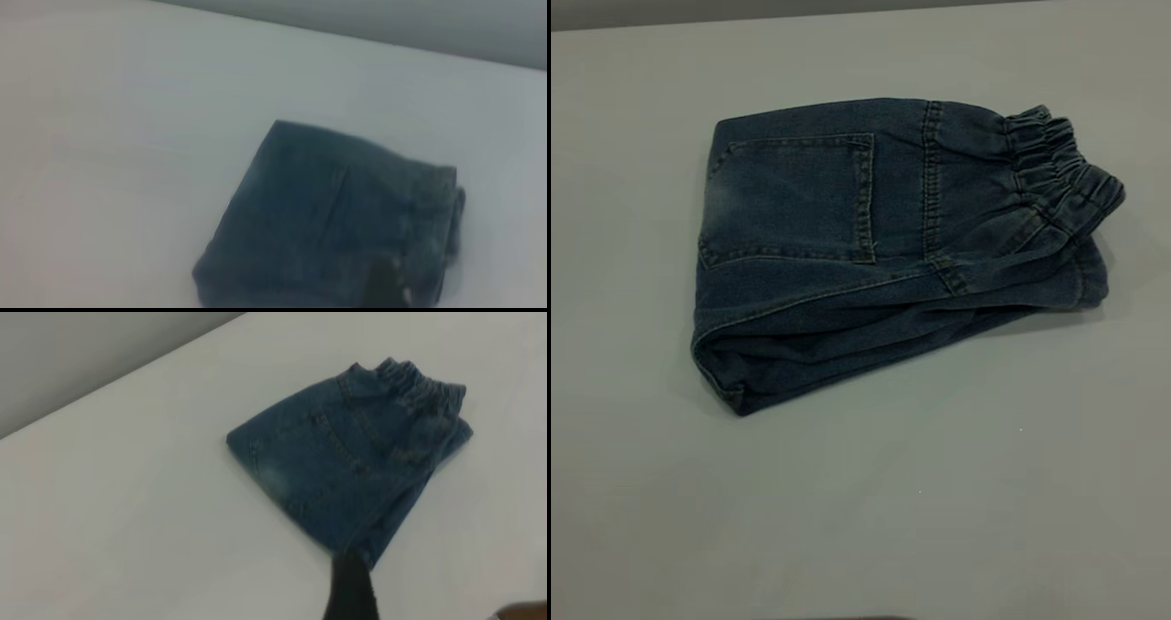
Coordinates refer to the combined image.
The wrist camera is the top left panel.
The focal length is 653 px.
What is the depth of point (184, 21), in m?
1.035
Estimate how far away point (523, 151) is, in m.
0.781
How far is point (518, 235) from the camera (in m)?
0.706
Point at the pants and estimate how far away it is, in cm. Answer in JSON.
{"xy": [316, 221], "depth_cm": 70.9}
